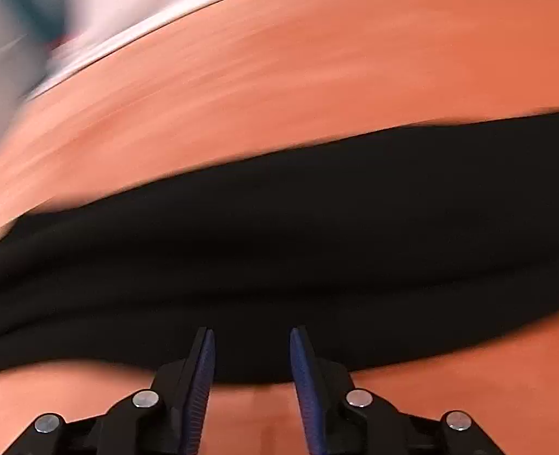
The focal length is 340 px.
Can you measure point (366,366) to point (122,41)? (in centimetres)
Approximately 106.8 centimeters

How far into the scene is point (366,366), counting from the camera? (in centimetres)
Approximately 16.3 centimeters

how far between point (406,31) and point (399,143)
(in centimetres)
Approximately 23.7 centimeters

Let me know the depth of point (406,31). (in centimetres)
Approximately 36.3 centimeters

Distance from camera to point (78,111): does it exceed 100 centimeters?
Nope

Looking at this photo, what's the depth of point (109,260)? (in centimetres)
Approximately 26.2 centimeters

I wonder if point (399,143) is further away from the camera than point (442,357).
Yep

How much distance separates the camera from point (122,41)? (in centimetres)
Approximately 83.3 centimeters

